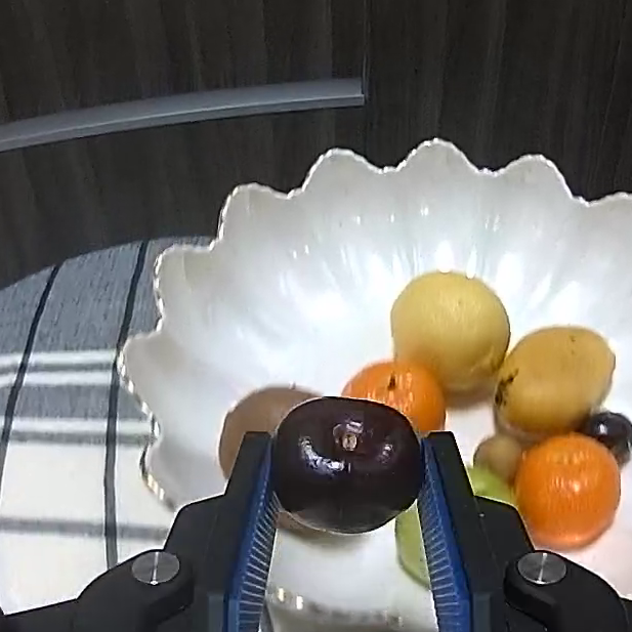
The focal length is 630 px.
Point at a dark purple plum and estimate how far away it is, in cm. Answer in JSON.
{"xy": [347, 466], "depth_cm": 10.7}
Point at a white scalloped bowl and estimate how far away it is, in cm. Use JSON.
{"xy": [314, 251], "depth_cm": 35.4}
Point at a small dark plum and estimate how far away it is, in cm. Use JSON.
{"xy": [612, 435], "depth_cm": 25.9}
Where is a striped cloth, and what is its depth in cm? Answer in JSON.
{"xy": [48, 497], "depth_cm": 27.0}
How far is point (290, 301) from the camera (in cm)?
34.2
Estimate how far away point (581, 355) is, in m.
0.283
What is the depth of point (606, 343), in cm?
32.2
